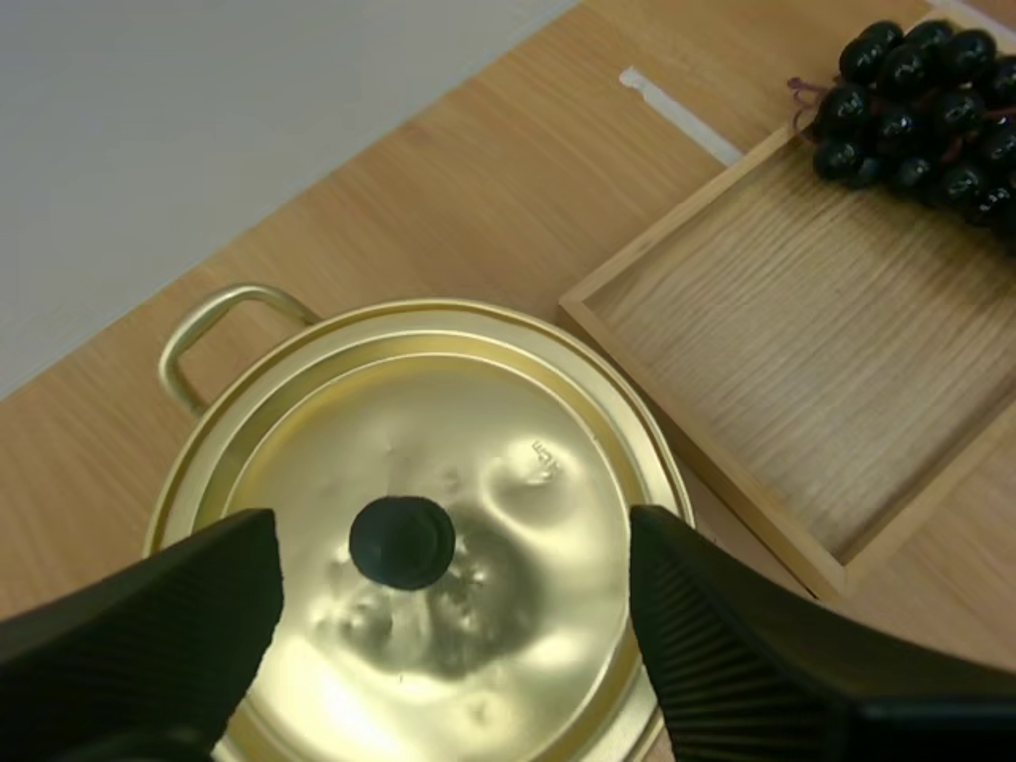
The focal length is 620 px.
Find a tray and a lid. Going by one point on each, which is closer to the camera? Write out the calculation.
Tray: pixel (813, 332), depth ≈ 27.3 cm
Lid: pixel (481, 642), depth ≈ 17.7 cm
Depths: 17.7 < 27.3
Closer: lid
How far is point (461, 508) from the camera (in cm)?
19.1
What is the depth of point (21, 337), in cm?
30.6
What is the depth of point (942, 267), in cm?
28.0
